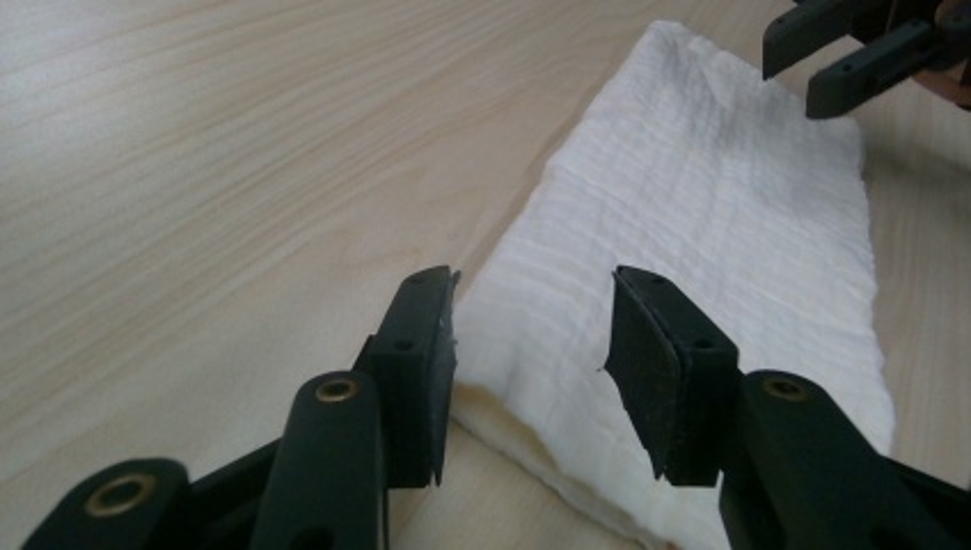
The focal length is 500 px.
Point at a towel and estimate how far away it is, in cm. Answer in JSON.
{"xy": [699, 189], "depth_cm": 22.7}
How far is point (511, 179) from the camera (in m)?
0.195
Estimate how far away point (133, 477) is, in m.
0.056
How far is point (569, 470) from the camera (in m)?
0.135
